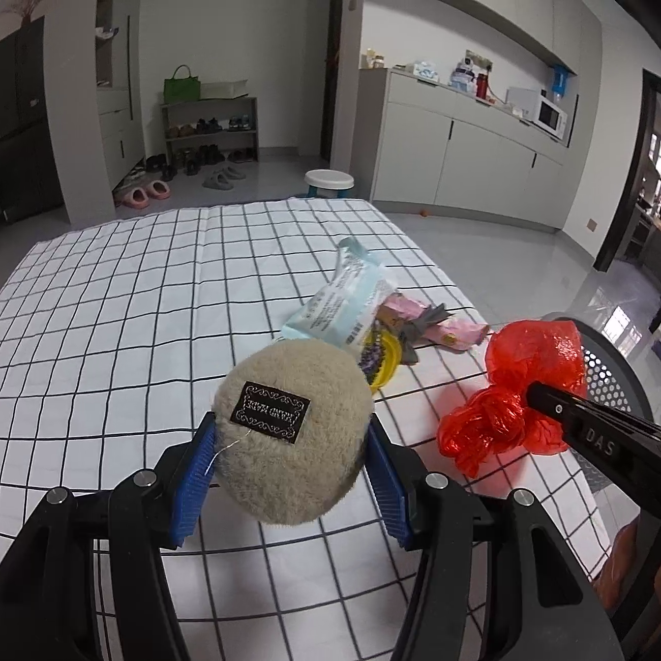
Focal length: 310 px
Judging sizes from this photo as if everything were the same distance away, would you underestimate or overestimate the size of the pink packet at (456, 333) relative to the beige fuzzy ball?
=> Underestimate.
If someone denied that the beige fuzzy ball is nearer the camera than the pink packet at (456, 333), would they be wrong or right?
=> Wrong.
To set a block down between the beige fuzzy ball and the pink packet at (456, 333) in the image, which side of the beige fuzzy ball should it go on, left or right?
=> Right.
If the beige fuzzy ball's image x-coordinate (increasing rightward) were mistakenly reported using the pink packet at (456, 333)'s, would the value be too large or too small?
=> Too large.
